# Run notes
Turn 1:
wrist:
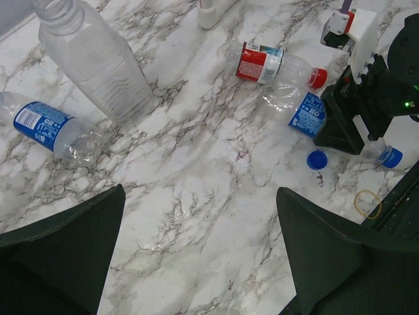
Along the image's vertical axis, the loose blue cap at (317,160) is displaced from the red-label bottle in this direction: down.
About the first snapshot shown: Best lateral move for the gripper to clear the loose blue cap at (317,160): left.
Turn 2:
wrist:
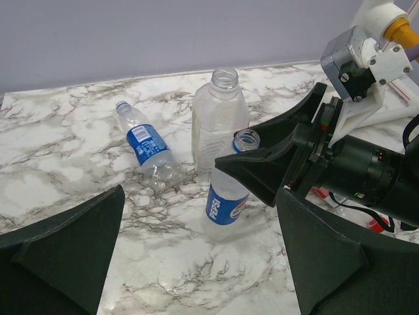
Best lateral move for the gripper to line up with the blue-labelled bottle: left.
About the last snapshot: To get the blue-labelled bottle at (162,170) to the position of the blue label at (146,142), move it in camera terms 0.025 metres left, 0.055 metres up and 0.029 metres back.
